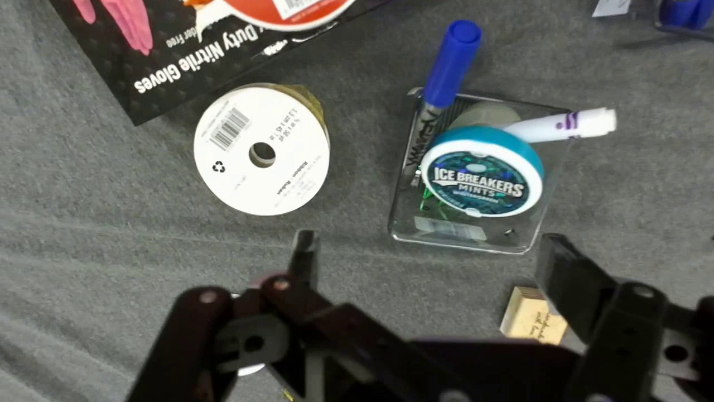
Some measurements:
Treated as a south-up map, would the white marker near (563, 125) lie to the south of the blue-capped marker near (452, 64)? no
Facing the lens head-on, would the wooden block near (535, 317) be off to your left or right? left
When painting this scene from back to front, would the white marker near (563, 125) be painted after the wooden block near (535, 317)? yes
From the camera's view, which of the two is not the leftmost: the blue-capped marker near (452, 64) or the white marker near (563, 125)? the white marker
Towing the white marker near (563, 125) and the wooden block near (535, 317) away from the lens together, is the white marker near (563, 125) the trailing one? yes
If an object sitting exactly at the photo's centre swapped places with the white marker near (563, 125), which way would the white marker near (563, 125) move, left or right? left
